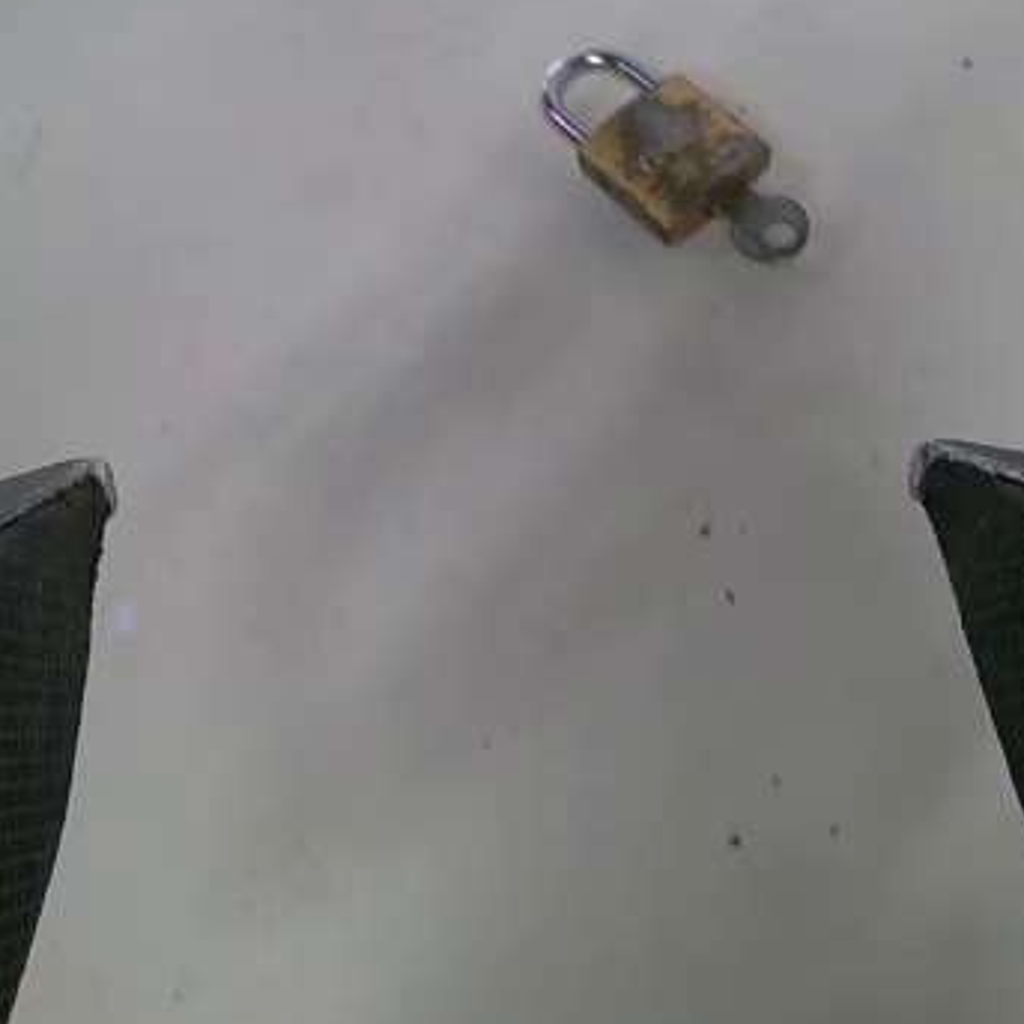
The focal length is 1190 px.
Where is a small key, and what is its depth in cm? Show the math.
Pixel: (768, 231)
Endpoints: (732, 228), (807, 228)
Size in the image = 807 − 732 = 75 px
Physical size ≈ 1.1 cm
Distance = focal length × physical size ÷ size in the image = 1190 × 1.1 ÷ 75 = 17.5 cm
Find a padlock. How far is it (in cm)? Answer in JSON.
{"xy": [664, 153], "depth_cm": 18.8}
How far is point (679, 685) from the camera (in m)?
0.15
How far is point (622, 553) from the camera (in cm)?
16.4
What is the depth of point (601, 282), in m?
0.18
